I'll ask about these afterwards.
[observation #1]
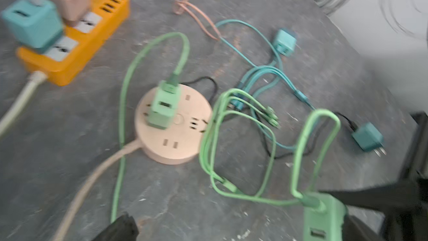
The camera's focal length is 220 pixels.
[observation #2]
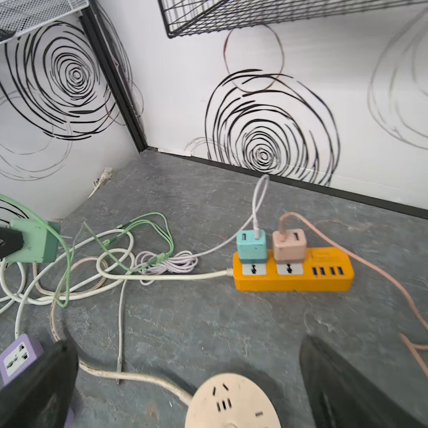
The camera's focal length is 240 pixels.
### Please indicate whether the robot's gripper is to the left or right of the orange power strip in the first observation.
right

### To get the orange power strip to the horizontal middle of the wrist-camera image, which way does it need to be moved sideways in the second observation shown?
left

